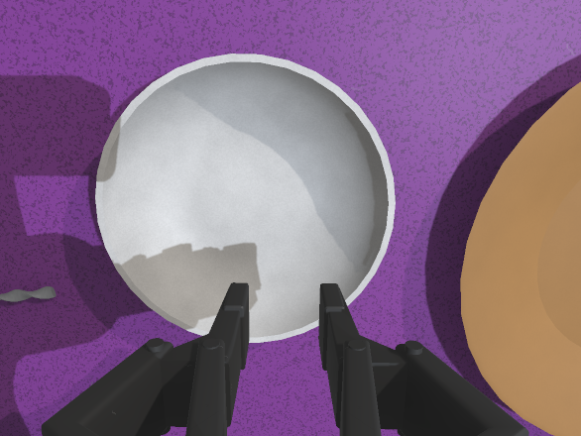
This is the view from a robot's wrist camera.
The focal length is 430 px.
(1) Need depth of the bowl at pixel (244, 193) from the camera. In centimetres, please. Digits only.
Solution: 21.4
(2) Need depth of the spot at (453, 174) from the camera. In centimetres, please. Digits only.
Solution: 21.9
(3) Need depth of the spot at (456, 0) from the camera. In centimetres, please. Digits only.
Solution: 19.6
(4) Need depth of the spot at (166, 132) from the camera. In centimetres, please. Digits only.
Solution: 19.6
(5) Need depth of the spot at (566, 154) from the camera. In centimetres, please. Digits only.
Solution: 20.6
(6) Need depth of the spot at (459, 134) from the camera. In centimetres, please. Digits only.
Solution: 21.3
